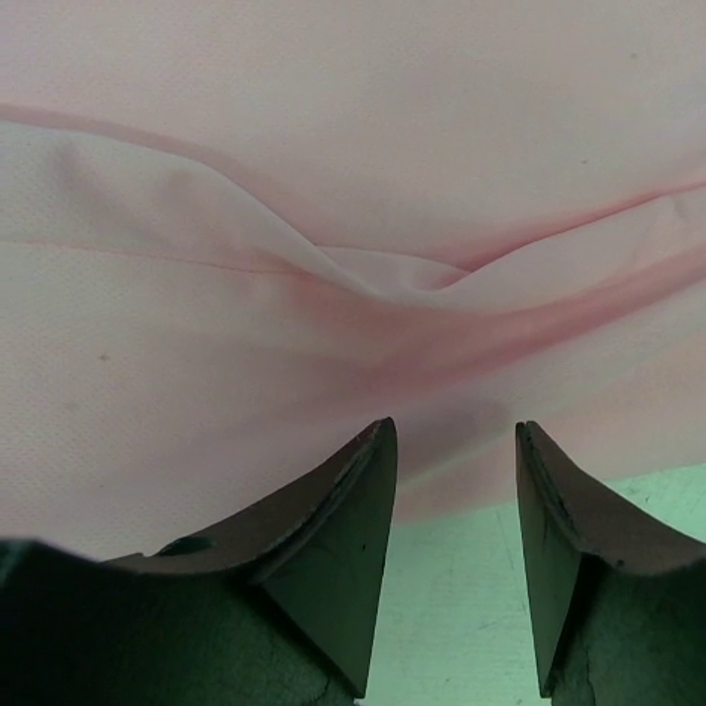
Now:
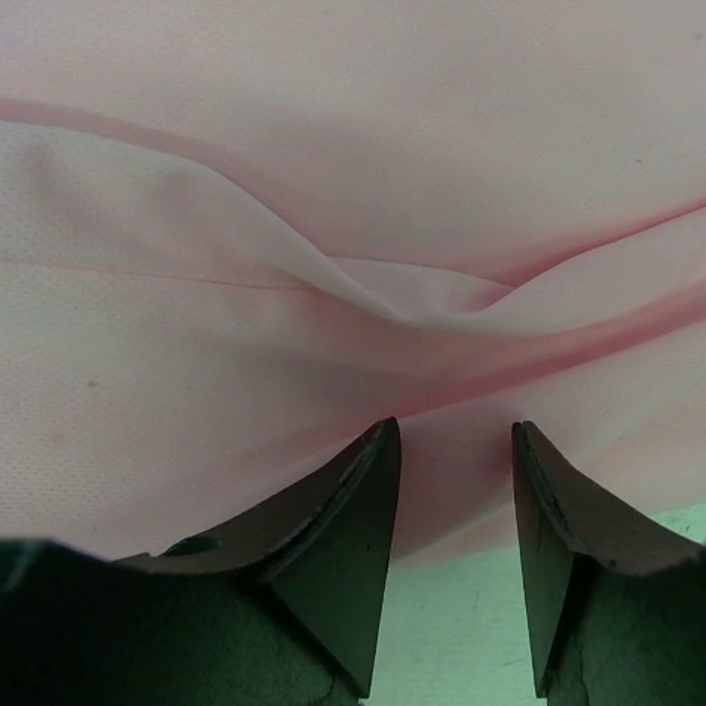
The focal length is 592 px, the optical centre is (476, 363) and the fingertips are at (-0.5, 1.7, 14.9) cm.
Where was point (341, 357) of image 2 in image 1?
[326, 332]
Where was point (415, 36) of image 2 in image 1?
[387, 56]
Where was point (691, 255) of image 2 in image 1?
[636, 244]
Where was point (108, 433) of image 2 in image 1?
[117, 402]
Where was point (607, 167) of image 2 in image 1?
[557, 166]
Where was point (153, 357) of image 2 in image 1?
[158, 333]
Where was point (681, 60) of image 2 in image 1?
[619, 75]
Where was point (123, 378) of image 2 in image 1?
[131, 352]
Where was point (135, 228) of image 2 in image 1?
[146, 218]
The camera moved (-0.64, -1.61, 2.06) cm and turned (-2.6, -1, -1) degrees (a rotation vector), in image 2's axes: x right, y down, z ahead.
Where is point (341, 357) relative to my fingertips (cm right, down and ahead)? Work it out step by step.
Match in image 1: (326, 332)
Lens distortion: small
With the camera's turn undone = (326, 332) rotated by (2.6, 1, 1) degrees = (337, 303)
Parallax in y = 303 − 357 = -54 px
Pixels from centre = 303 − 363 = -60 px
Depth = (focal length × move down − pixels from centre × move ahead) ÷ parallax = (592 × (-1.61) − (-60) × 2.06) ÷ (-54) = (-953.12 − (-123.6)) ÷ (-54) = -829.52 ÷ (-54) = 15.4 cm
Right of the camera = (x − centre x) × depth ÷ focal length = (341 − 476) × 15.4 ÷ 592 = -3.5 cm
Down from the camera = (y − centre y) × depth ÷ focal length = (357 − 363) × 15.4 ÷ 592 = -0.2 cm
Offset = (right, down, depth) − fingertips = (-3.5, -0.2, 15.4) − (-0.5, 1.7, 14.9) = (-3.0, -1.9, 0.5) cm
Is that point where the fingertips would close? no
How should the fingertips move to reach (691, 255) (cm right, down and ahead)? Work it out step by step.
Match in image 1: (636, 244)
Lens distortion: small
With the camera's turn undone = (636, 244) rotated by (2.6, 1, 1) degrees = (651, 218)
Parallax in x = 651 − 691 = -40 px
Pixels from centre = 651 − 476 = 175 px
Depth = (focal length × move right − pixels from centre × move ahead) ÷ parallax = (592 × (-0.64) − 175 × 2.06) ÷ (-40) = (-378.88 − 360.5) ÷ (-40) = -739.38 ÷ (-40) = 18.5 cm
Right of the camera = (x − centre x) × depth ÷ focal length = (691 − 476) × 18.5 ÷ 592 = 6.7 cm
Down from the camera = (y − centre y) × depth ÷ focal length = (255 − 363) × 18.5 ÷ 592 = -3.4 cm
Offset = (right, down, depth) − fingertips = (6.7, -3.4, 18.5) − (-0.5, 1.7, 14.9) = (7.2, -5.1, 3.6) cm
Is that point where the fingertips would close? no
